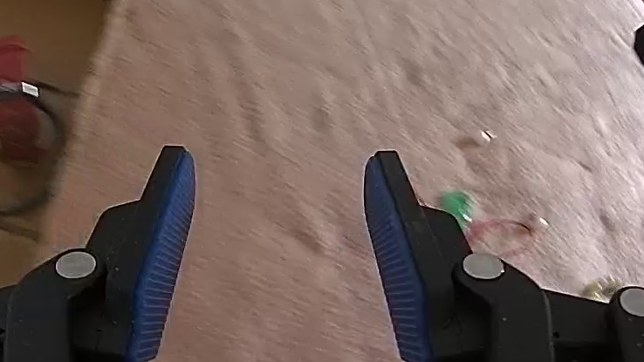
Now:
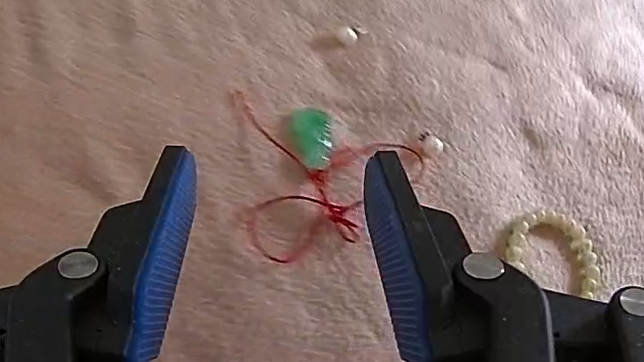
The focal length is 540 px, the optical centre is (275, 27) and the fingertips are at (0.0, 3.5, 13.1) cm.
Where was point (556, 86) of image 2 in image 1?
[626, 184]
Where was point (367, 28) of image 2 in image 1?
[495, 132]
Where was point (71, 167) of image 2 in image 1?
[289, 224]
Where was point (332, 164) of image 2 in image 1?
[472, 233]
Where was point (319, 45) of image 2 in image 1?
[461, 144]
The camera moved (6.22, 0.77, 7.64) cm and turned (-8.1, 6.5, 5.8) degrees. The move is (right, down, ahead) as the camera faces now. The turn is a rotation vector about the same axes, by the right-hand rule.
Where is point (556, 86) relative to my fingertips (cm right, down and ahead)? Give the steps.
Match in image 1: (626, 184)
Lens distortion: too large to triangulate
Depth by eye ≈ 28.9 cm
Right of the camera ≈ 16.7 cm
Down from the camera ≈ 3.5 cm
From the fingertips = (right, down, depth) − fingertips = (16.7, 3.5, 28.9) − (0.0, 3.5, 13.1) = (16.7, 0.0, 15.8) cm
Is that point where the fingertips would close? no
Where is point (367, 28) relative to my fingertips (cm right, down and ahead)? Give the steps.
Match in image 1: (495, 132)
Lens distortion: too large to triangulate
Depth by eye ≈ 27.5 cm
Right of the camera = (x − centre x) × depth ÷ focal length = (367 − 275) × 27.5 ÷ 540 = 4.7 cm
Down from the camera = (y − centre y) × depth ÷ focal length = (28 − 27) × 27.5 ÷ 540 = 0.1 cm
From the fingertips = (right, down, depth) − fingertips = (4.7, 0.1, 27.5) − (0.0, 3.5, 13.1) = (4.7, -3.4, 14.4) cm
Is that point where the fingertips would close? no
